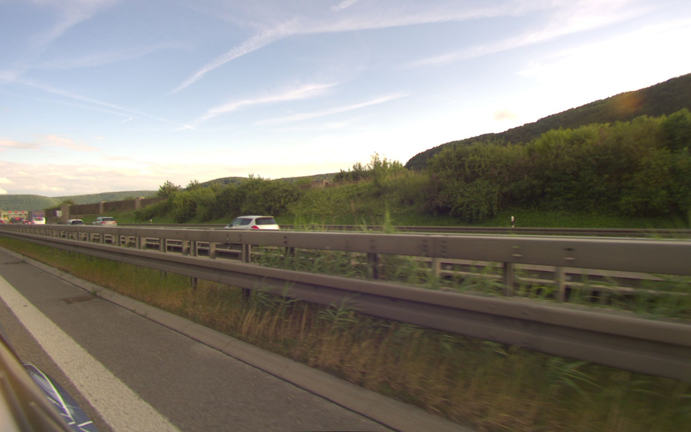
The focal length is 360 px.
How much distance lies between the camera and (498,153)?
25274 millimetres

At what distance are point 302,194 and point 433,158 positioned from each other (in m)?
15.7

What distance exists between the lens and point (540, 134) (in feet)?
78.9

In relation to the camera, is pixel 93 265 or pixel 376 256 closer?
pixel 376 256

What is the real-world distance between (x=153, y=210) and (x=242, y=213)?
108 feet

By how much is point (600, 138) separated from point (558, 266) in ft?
80.7

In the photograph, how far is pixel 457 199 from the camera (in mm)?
24549

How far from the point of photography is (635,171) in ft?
64.1

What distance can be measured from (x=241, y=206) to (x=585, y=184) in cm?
3420

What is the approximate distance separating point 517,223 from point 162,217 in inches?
2253

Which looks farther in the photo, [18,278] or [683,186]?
[683,186]

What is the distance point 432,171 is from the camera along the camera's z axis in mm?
29626

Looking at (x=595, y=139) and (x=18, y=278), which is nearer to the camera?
(x=18, y=278)

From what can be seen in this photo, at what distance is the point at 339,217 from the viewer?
33.0 meters

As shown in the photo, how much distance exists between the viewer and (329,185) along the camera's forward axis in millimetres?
40874

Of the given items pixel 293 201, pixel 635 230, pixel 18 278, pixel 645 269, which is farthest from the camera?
pixel 293 201

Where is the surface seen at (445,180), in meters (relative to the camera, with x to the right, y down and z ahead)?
(7.60, -2.43, 25.89)

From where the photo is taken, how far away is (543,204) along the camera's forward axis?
21901 millimetres

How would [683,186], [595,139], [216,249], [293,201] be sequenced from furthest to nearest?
[293,201], [595,139], [683,186], [216,249]

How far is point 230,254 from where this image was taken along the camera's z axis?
25.3 feet

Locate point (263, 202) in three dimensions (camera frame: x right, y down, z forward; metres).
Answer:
(-8.59, -1.34, 40.57)

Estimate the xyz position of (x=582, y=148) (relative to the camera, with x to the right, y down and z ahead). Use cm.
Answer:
(1518, -405, 2246)

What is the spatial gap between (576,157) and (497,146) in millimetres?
5969
